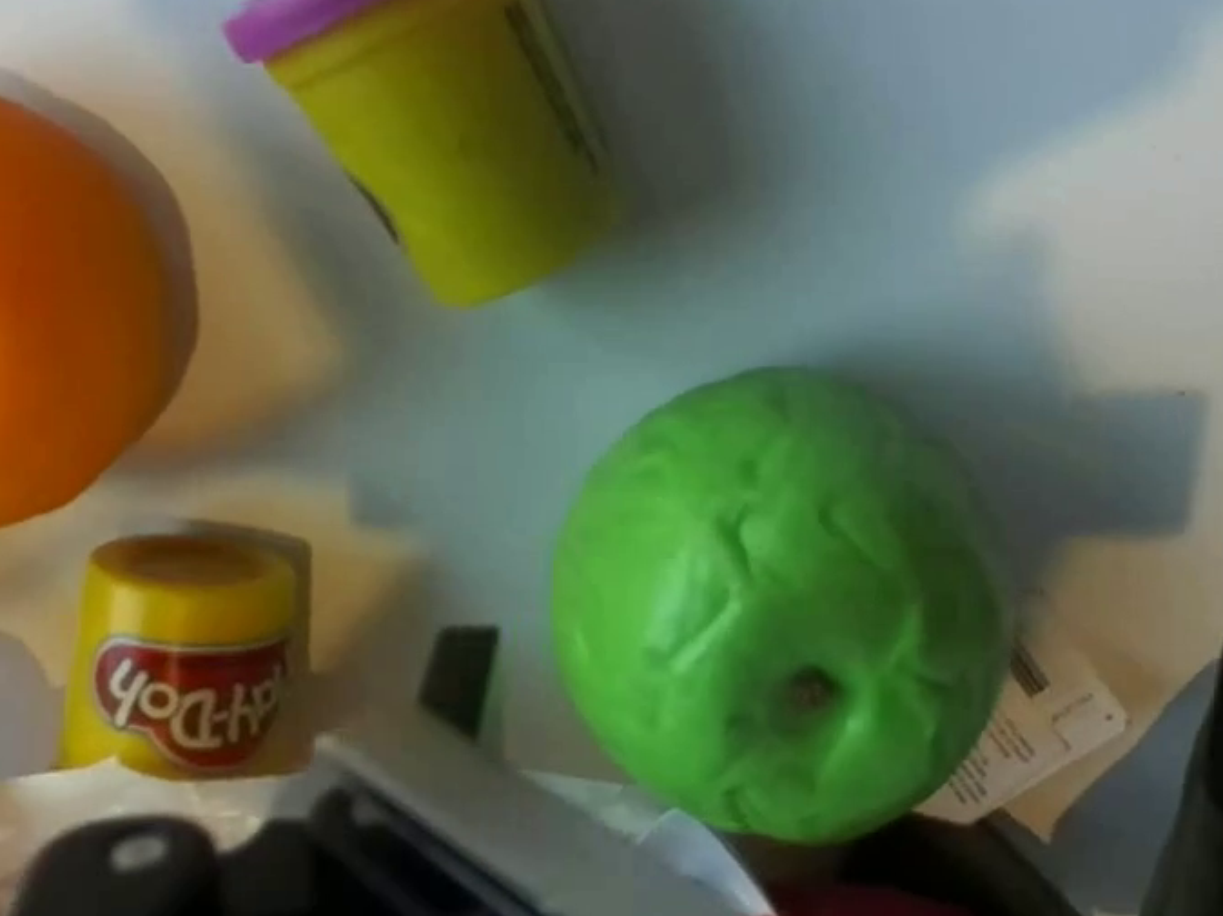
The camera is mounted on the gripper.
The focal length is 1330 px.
### Does the green fruit fit in 200 millimetres of space side to side?
yes

### 90 millimetres of clearance, enough for the yellow tub near 178,657?
yes

### How distant is the purple-lidded tub near 467,131 from the green fruit near 775,601? (Unit: millimeters) Use a full sentence.
In the real scene, the green fruit and the purple-lidded tub near 467,131 are separated by 84 millimetres, point to point.

